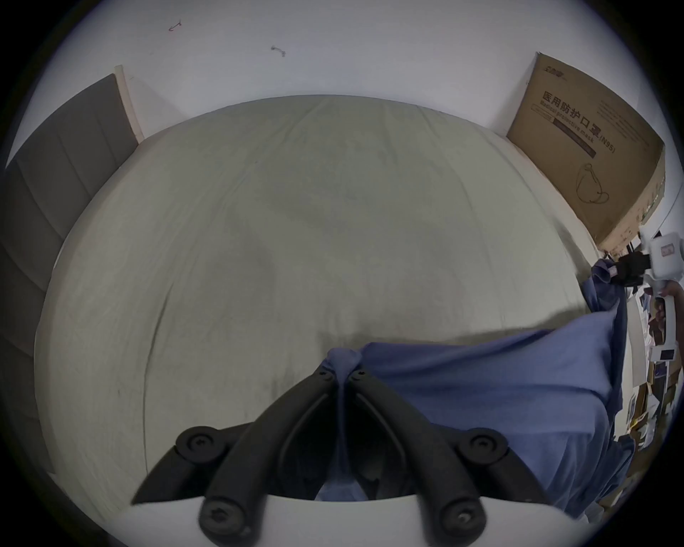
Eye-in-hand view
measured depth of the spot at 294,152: 24 centimetres
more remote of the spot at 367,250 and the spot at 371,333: the spot at 367,250
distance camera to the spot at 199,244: 15 centimetres
